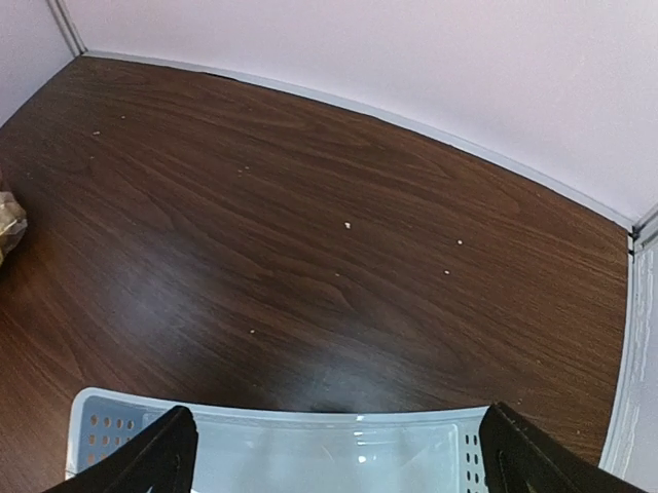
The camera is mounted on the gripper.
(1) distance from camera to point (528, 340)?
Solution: 27.5 centimetres
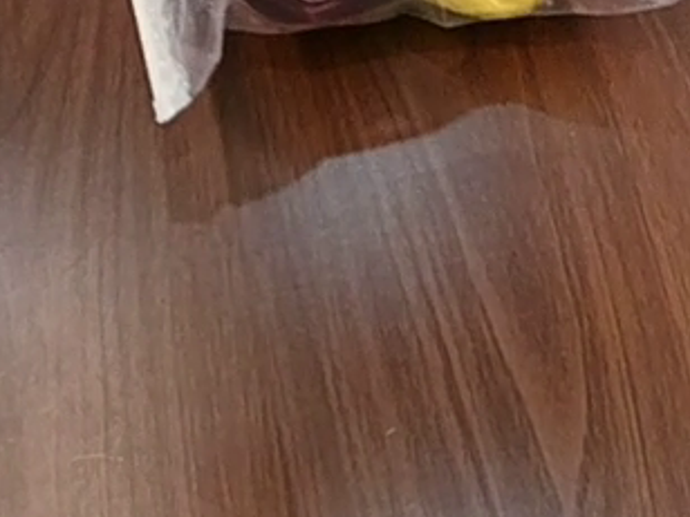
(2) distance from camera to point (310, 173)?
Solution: 28.6 centimetres
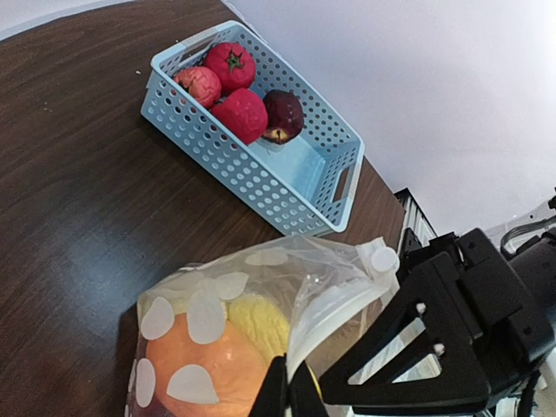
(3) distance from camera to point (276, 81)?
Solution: 43.7 centimetres
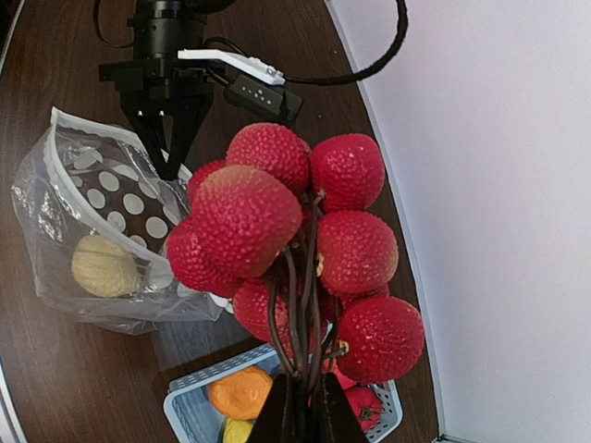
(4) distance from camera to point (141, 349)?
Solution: 34.6 centimetres
